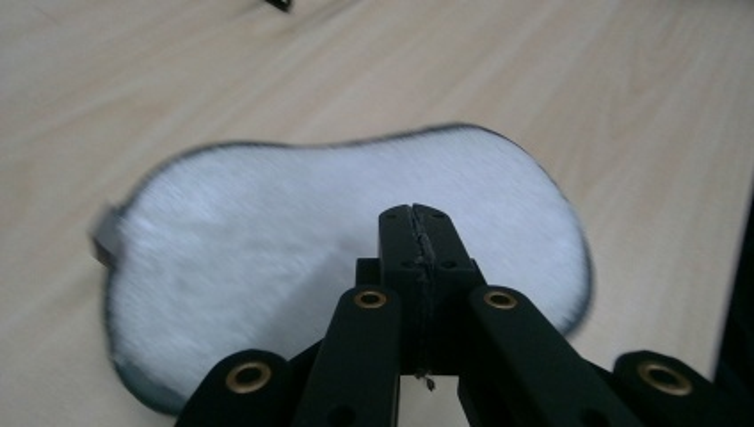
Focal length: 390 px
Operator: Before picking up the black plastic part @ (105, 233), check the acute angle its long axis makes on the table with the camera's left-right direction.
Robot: 71 degrees
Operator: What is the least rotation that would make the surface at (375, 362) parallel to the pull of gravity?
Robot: 46 degrees
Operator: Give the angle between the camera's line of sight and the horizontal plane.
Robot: 60 degrees
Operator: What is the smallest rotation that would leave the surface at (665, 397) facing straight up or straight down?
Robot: 48 degrees
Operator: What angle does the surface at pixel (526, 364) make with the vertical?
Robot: 44 degrees
